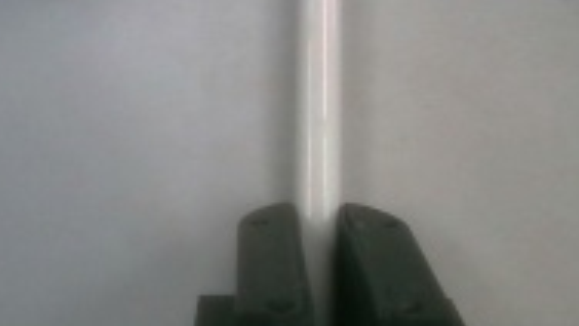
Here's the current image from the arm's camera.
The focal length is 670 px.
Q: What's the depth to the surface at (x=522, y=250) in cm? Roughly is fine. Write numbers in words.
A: eleven centimetres
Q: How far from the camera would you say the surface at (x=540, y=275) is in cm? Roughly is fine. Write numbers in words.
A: eleven centimetres
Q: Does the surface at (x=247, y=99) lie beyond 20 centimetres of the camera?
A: no
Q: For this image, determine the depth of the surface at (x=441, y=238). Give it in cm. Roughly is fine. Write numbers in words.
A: eleven centimetres
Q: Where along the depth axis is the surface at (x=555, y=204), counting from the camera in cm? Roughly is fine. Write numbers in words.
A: twelve centimetres
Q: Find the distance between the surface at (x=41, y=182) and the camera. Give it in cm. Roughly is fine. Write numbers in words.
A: eleven centimetres
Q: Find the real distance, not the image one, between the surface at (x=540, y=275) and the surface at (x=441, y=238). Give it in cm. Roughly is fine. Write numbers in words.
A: two centimetres
